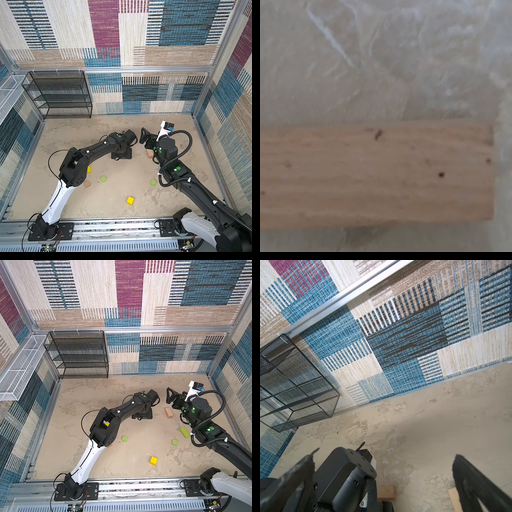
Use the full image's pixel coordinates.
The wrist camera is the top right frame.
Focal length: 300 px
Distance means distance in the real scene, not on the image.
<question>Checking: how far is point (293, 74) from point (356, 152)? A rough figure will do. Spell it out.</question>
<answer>thirty-one millimetres</answer>
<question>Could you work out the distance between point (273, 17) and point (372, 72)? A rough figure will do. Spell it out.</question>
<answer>thirty-two millimetres</answer>
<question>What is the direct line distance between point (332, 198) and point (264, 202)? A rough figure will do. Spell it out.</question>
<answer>eighteen millimetres</answer>
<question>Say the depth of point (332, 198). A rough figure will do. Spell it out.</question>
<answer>seventy-eight millimetres</answer>
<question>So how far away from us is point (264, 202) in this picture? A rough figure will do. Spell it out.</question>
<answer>seventy-seven millimetres</answer>
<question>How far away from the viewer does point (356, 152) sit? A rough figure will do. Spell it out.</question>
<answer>seventy-six millimetres</answer>
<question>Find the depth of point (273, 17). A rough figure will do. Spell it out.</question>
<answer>eighty-six millimetres</answer>
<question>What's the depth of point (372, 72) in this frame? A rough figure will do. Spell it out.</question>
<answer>eighty-nine millimetres</answer>
